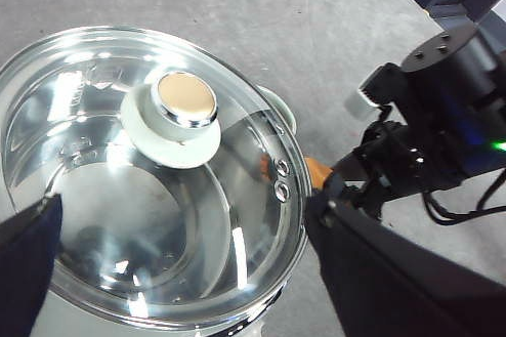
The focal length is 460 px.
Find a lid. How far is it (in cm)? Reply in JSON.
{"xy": [148, 226], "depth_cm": 42.0}
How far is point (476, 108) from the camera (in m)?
0.337
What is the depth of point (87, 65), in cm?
37.4
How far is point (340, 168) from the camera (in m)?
0.482
